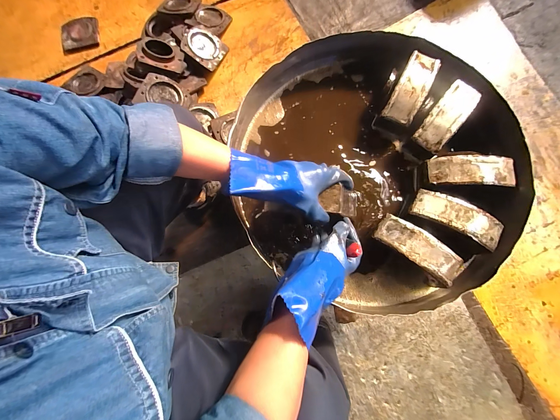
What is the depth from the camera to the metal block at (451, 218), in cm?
46.7
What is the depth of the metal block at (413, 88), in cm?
51.5
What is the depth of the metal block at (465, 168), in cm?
47.7
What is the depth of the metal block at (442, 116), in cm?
50.0
